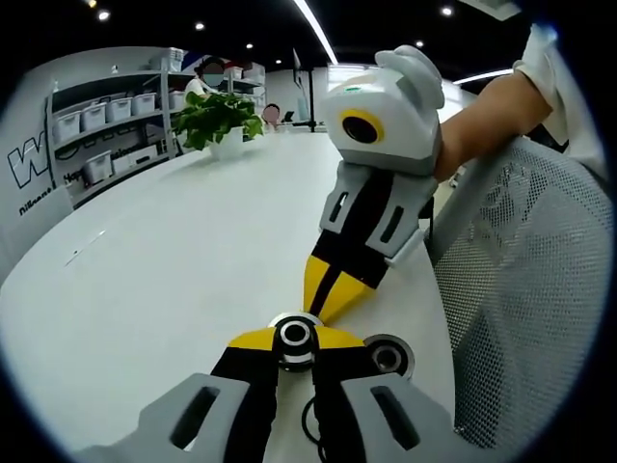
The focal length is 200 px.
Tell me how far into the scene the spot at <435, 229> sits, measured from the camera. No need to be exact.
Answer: about 24 centimeters
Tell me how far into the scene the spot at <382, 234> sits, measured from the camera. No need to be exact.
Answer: about 13 centimeters
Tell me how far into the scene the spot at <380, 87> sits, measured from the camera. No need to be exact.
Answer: about 8 centimeters
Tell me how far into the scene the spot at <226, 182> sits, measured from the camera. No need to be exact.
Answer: about 46 centimeters
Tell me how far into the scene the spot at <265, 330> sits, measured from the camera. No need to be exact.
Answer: about 10 centimeters
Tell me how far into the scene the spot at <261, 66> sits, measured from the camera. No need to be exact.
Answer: about 349 centimeters
